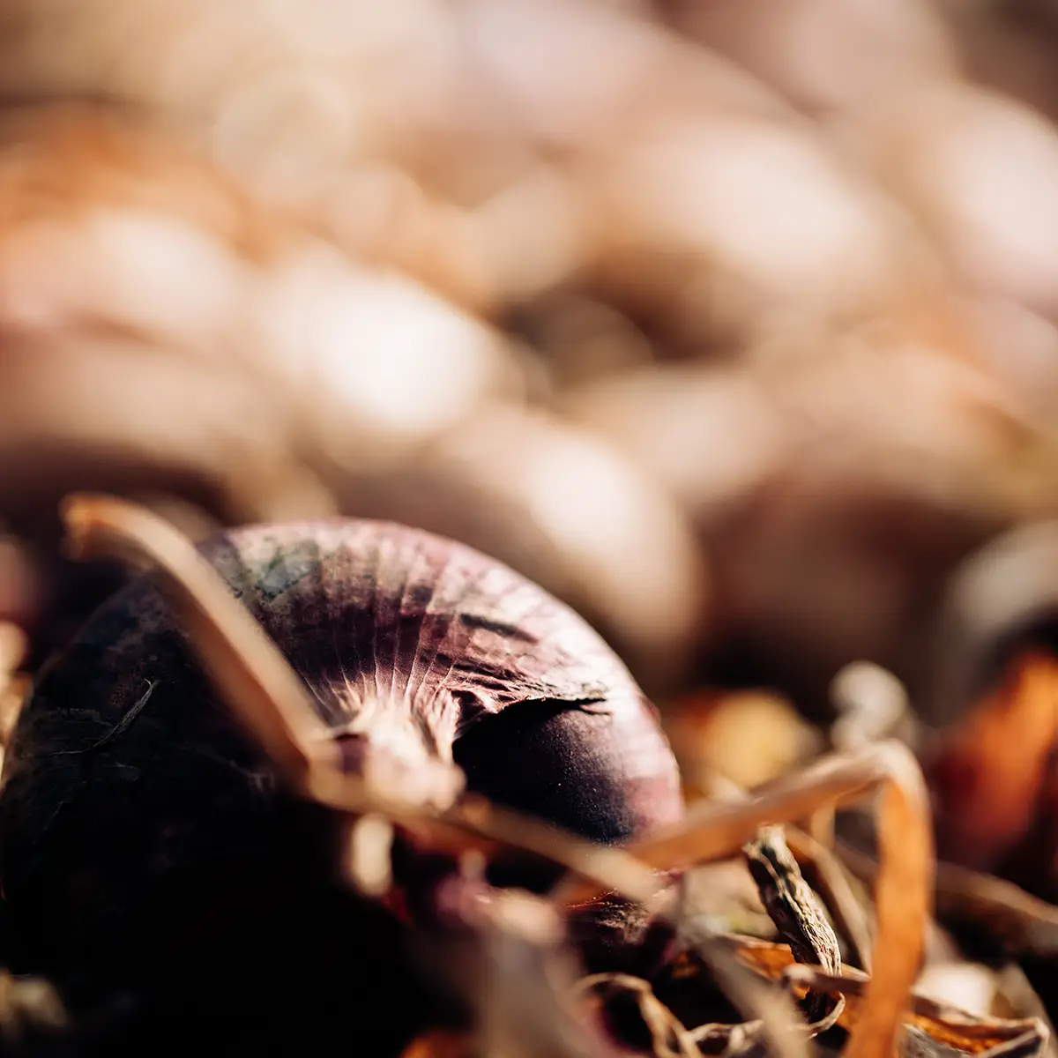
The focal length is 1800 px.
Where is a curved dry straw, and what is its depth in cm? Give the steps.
Location: (294, 710)
Endpoints: (62, 511), (645, 900)
Size in pixels = √((645 - 62)² + (900 - 511)²) = 701 px
Physical size ≈ 7.2 cm
Depth = focal length · physical size / size in pixels = 1800 · 7.2 / 701 = 18.5 cm
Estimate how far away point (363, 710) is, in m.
0.197
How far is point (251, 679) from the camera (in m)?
0.180
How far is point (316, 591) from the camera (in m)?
0.206
